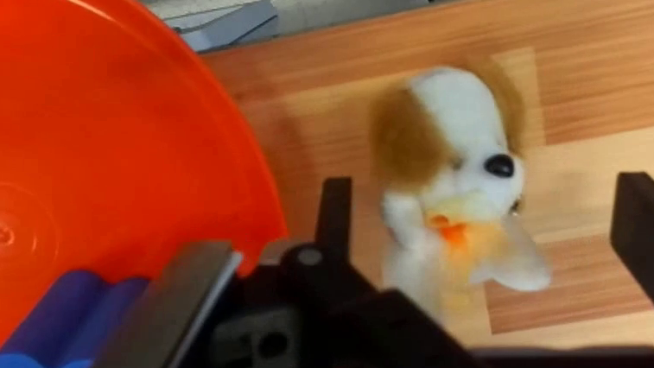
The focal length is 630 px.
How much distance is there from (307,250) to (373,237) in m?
0.084

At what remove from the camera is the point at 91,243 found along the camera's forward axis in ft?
0.687

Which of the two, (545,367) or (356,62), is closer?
(545,367)

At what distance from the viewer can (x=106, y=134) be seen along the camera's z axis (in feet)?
0.638

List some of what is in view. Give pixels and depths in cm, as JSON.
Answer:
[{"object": "wooden countertop", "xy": [607, 103], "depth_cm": 18.1}, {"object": "red plate", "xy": [54, 155], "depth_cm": 20.0}]

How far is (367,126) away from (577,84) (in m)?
0.064

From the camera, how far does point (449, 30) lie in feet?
0.591

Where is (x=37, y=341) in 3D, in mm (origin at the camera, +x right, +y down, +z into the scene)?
(-75, 41, 176)

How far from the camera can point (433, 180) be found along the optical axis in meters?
0.181

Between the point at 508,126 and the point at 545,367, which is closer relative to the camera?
the point at 545,367

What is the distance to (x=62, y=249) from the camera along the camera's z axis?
0.212 m

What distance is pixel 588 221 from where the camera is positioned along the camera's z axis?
19.7 centimetres

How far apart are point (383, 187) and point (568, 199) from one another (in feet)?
0.194

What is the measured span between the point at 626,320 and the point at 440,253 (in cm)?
7.2

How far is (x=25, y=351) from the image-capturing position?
0.172 m

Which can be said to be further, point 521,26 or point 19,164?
point 19,164

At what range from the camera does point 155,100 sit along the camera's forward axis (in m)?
0.188

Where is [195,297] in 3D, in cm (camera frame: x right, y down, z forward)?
(-2.2, 1.9, 11.0)
